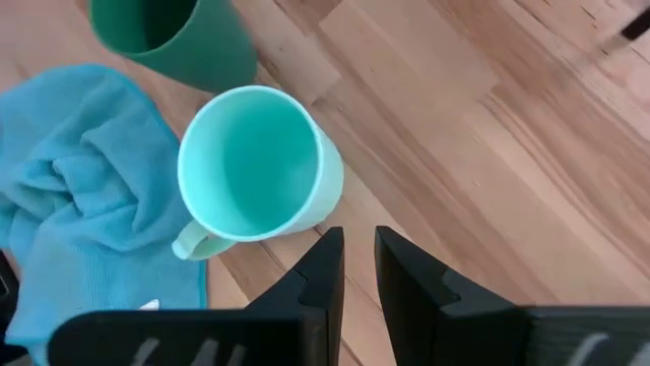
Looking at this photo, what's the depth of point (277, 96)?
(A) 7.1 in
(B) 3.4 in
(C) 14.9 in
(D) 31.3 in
A
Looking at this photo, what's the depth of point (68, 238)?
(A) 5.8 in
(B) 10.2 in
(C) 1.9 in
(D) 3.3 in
B
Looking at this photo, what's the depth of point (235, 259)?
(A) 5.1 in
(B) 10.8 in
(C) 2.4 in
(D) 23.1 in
B
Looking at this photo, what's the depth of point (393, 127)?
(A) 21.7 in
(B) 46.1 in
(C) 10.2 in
C
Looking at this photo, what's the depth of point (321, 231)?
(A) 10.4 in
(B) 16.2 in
A
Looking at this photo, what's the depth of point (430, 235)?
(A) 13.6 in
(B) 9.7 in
B
